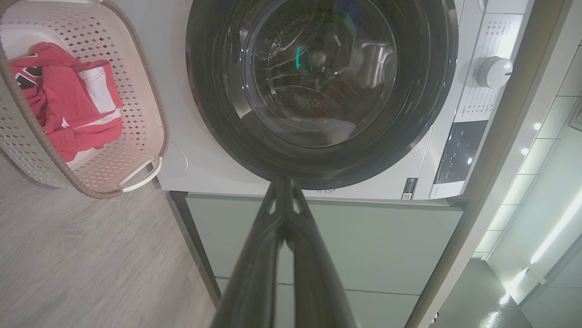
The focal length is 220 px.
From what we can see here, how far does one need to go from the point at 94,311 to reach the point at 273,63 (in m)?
0.71

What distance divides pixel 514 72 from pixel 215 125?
648 mm

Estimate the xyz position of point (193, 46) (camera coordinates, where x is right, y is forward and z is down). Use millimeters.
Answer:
(-188, 420, -243)

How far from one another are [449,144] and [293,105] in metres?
0.37

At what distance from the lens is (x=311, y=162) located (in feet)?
1.75

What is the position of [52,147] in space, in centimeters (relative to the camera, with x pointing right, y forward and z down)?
(-32.9, 28.9, -3.4)

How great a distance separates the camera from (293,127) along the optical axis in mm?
544

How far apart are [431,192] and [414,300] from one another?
51.7 cm

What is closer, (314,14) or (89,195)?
(89,195)

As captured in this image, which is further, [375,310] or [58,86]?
[375,310]

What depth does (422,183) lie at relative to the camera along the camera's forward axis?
558 millimetres

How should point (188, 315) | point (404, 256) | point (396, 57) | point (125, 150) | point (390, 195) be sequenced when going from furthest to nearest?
point (188, 315)
point (404, 256)
point (390, 195)
point (125, 150)
point (396, 57)

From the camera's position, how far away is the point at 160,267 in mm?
726

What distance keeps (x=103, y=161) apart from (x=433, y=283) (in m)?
1.04

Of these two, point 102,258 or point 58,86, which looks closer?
point 58,86

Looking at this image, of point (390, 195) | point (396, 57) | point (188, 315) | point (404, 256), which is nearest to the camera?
point (396, 57)

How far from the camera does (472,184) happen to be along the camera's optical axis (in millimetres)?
575

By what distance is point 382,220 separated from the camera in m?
0.65

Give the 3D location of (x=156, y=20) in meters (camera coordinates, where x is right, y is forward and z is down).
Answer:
(-0.277, 0.439, -0.312)

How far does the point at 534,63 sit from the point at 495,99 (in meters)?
0.09

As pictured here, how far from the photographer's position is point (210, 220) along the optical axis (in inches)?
29.32

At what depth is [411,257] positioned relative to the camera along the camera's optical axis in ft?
2.34

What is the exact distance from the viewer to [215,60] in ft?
1.43
